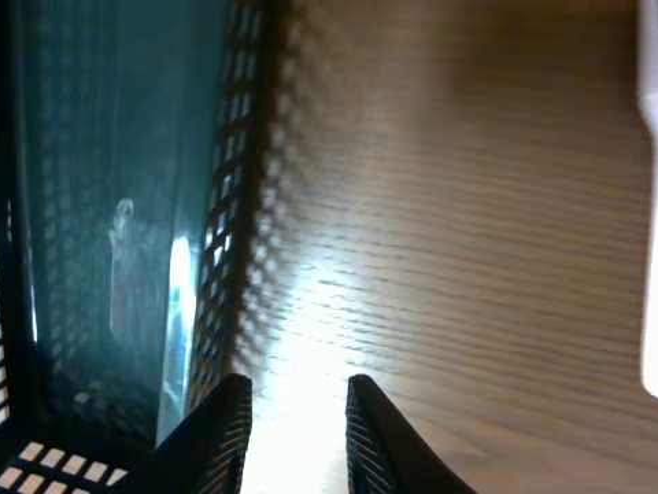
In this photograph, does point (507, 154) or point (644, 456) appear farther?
point (644, 456)

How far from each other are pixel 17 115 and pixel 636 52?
0.23 metres

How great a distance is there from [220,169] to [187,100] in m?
0.03

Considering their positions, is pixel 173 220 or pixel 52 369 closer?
pixel 173 220

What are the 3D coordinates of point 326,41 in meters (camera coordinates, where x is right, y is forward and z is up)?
(-0.001, 0.157, 0.073)

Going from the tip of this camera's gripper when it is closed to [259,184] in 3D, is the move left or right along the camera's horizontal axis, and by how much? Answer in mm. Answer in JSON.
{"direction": "left", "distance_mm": 21}

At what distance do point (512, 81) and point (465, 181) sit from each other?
3.7 centimetres

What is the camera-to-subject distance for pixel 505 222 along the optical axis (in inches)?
6.78

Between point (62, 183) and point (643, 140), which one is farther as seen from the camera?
point (62, 183)

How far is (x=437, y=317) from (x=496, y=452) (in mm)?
74

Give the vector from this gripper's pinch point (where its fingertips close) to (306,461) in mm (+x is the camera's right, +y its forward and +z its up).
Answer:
(-4, 131, -75)

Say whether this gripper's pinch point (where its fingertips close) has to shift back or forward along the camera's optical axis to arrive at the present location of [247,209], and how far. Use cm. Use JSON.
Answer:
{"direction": "forward", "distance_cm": 8.8}

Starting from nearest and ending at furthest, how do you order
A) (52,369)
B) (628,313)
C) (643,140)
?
(643,140) → (628,313) → (52,369)

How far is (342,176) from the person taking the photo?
0.17 metres

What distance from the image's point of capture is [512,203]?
0.555 ft

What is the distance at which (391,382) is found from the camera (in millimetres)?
203

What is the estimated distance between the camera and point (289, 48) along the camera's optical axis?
0.16 m

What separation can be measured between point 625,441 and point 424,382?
0.09 m

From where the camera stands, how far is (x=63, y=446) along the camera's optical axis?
0.736ft

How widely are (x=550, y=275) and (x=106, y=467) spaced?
22.9 cm

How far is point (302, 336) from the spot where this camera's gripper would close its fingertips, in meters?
0.11

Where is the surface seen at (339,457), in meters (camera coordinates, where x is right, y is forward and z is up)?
(0.005, 0.222, -0.105)

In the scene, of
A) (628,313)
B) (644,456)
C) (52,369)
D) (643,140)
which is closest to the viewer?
(643,140)

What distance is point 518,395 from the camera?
0.20m

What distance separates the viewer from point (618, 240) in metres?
0.17

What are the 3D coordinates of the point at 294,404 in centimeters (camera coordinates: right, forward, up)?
(-1.7, 21.4, -7.6)

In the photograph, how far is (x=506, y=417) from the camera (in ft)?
0.66
